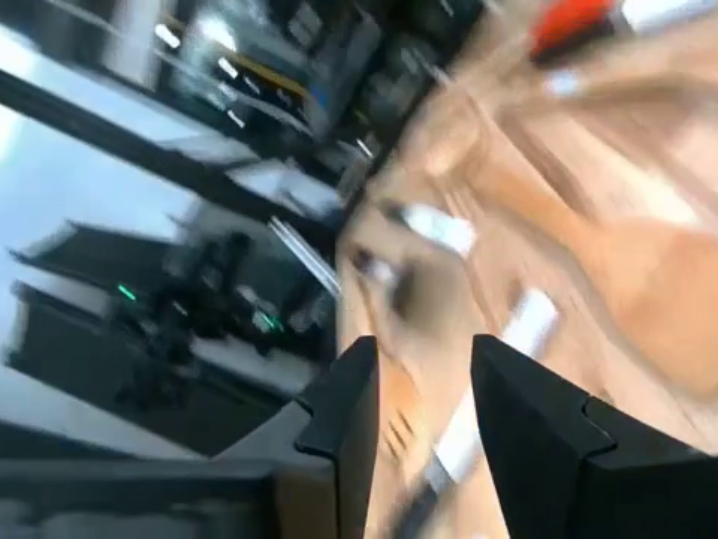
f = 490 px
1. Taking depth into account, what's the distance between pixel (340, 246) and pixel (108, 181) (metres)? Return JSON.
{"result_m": 2.949}
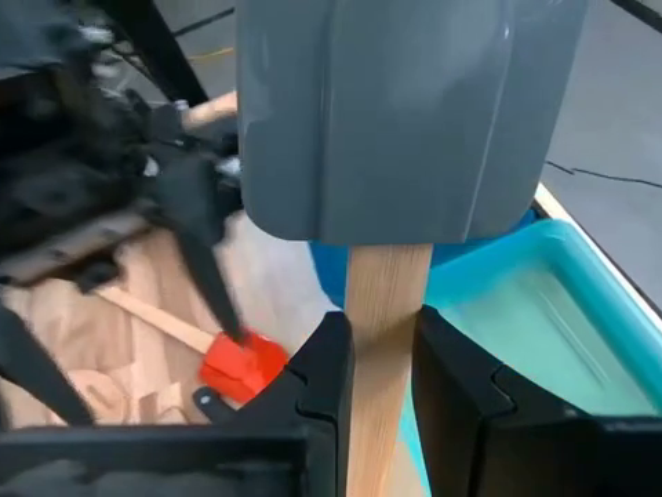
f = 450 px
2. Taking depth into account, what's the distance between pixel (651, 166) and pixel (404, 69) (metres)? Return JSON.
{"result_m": 1.640}
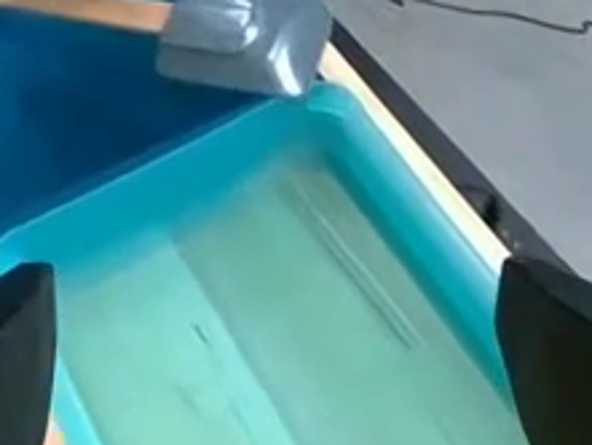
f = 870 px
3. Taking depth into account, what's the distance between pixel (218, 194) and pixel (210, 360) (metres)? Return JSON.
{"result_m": 0.085}
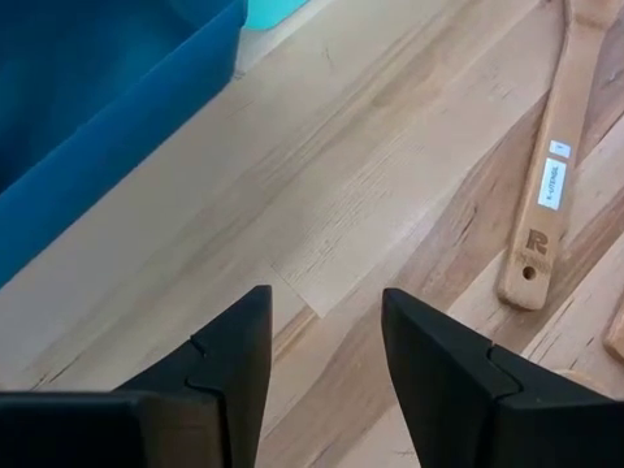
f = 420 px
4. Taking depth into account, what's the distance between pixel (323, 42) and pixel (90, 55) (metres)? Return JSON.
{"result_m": 0.139}
